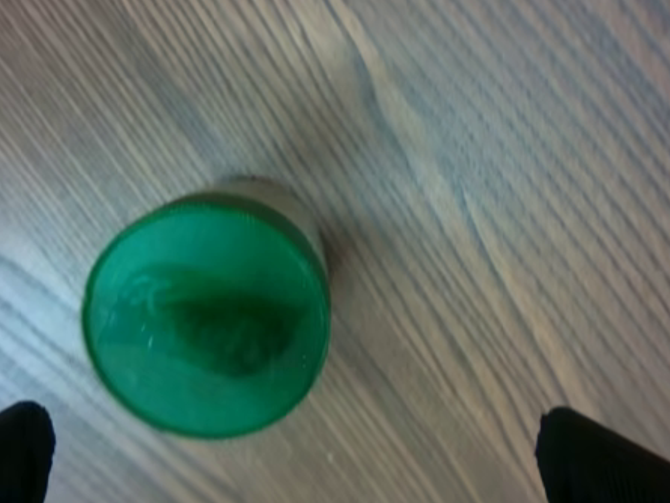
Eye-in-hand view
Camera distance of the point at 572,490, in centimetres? 8.5 centimetres
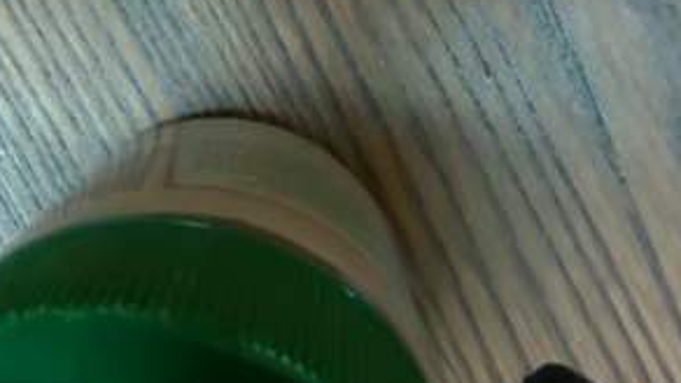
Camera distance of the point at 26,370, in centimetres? 6.3 centimetres
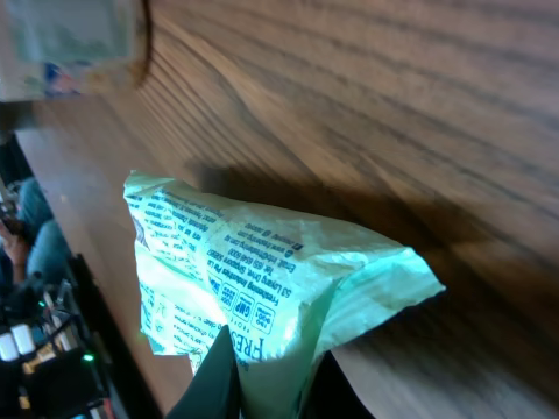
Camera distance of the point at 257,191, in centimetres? 12.9 centimetres
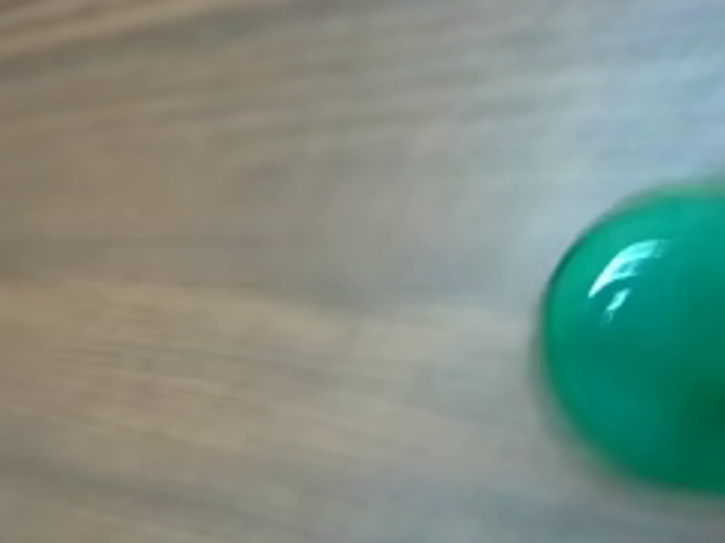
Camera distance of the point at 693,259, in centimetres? 21.0 centimetres
